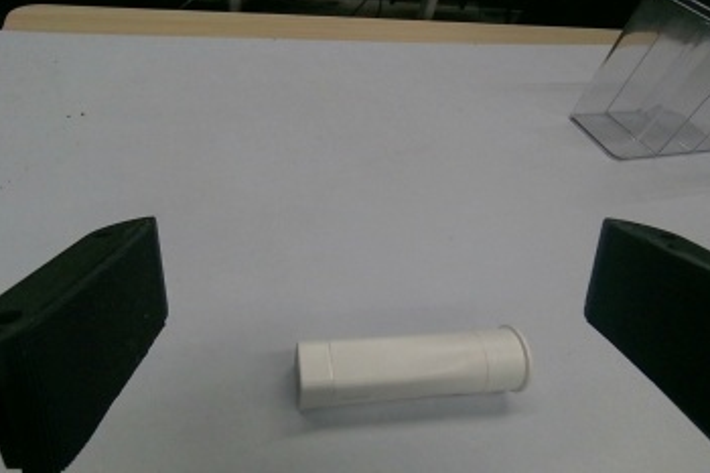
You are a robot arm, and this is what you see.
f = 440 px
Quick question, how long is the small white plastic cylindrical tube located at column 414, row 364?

About 9.0 cm, I think.

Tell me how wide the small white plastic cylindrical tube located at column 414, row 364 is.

The small white plastic cylindrical tube located at column 414, row 364: about 2.3 cm.

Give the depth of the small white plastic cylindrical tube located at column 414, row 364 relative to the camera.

About 16.4 cm.

